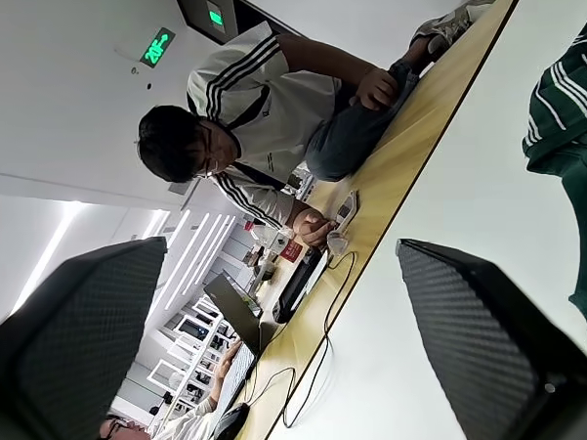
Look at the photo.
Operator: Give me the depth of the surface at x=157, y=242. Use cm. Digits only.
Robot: 8.8
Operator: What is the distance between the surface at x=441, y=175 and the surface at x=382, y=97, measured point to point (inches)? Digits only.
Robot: 22.3
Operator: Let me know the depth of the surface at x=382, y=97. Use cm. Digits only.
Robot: 86.1
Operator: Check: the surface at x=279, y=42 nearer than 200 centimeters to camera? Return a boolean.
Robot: true
